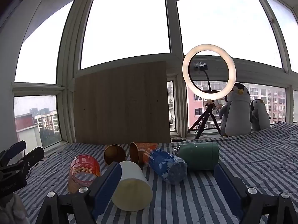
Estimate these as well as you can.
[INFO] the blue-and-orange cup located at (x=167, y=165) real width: 6.1 centimetres
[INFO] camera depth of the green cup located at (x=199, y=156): 31.5 centimetres
